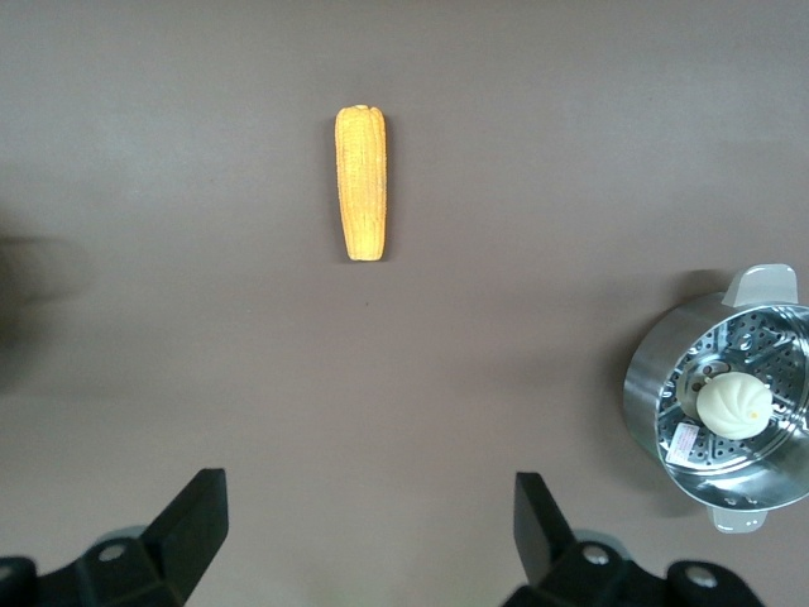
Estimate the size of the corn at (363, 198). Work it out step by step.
Real span ~ 15.3 cm
Edge pixels: (359, 105), (366, 260)
Apparent span = sqrt((366 - 359)**2 + (260 - 105)**2) = 155 px
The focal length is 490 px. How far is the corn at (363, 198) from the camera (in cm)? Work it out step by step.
Depth = focal length * real span / apparent span = 490 * 15.3 / 155 = 48.4 cm
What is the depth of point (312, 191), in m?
0.528
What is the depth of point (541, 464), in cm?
60.6
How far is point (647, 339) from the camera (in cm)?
56.2
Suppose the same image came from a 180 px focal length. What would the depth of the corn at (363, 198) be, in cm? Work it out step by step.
Depth = focal length * real span / apparent span = 180 * 15.3 / 155 = 17.8 cm
